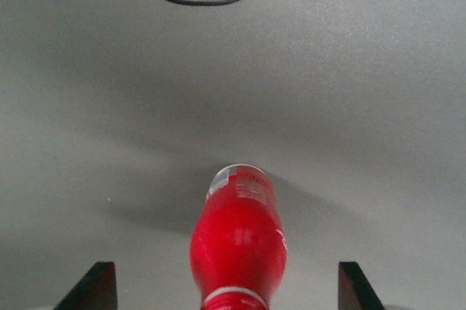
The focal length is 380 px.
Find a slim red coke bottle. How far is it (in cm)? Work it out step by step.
Location: (238, 250)
Edge pixels: (192, 268), (284, 268)
Apparent span = 284 - 192 = 92 px
Real span ~ 4.3 cm
Distance = focal length * real span / apparent span = 380 * 4.3 / 92 = 17.8 cm
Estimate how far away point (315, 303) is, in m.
0.317
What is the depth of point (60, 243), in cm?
30.6
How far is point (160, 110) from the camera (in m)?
0.293
